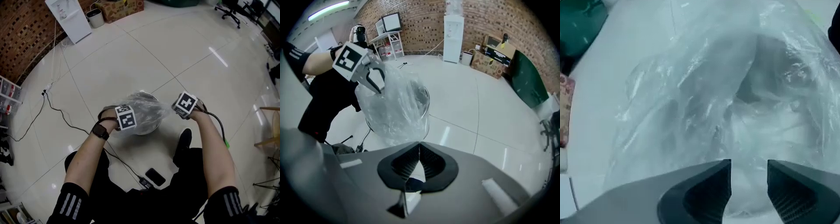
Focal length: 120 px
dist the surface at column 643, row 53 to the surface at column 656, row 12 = 48 cm.
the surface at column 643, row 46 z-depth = 76 cm.
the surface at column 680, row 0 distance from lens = 84 cm.
